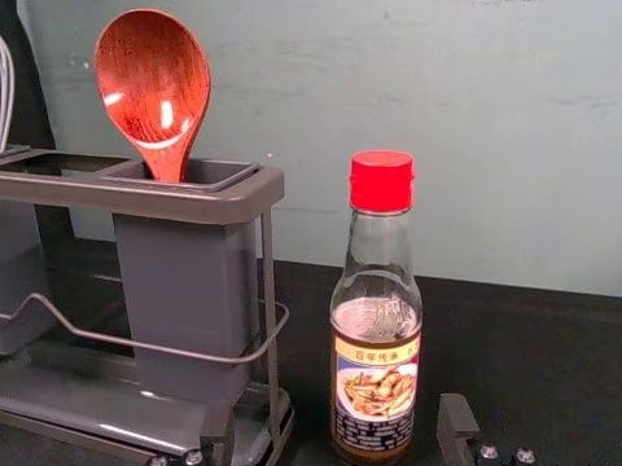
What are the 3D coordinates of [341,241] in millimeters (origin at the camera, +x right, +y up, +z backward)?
(50, -14, -843)

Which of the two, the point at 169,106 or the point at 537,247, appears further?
the point at 537,247

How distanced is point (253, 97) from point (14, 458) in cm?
61.5

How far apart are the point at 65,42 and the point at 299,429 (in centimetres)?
79.6

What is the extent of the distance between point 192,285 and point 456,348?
23.5 cm

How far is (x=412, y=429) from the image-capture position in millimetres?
315

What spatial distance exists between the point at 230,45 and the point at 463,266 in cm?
49.7

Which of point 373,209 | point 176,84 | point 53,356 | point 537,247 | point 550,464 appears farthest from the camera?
point 537,247

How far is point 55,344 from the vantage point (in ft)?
1.196

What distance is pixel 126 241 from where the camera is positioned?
0.242 meters

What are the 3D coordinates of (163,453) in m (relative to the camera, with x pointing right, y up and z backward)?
(-0.081, -0.122, -0.281)

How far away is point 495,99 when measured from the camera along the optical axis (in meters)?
0.708

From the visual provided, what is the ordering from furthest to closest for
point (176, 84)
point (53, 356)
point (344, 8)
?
point (344, 8), point (53, 356), point (176, 84)

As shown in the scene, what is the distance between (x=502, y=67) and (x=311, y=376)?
1.741ft

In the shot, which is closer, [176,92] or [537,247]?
[176,92]

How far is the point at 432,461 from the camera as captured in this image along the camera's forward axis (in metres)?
0.293

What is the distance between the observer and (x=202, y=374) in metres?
0.259

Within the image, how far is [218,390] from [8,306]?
0.144 metres

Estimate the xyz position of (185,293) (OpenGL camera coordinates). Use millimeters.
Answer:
(-60, -29, -245)

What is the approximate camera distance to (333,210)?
2.715 ft

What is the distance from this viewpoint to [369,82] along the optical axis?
742 mm

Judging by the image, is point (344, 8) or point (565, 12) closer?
point (565, 12)

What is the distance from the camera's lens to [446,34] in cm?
69.4
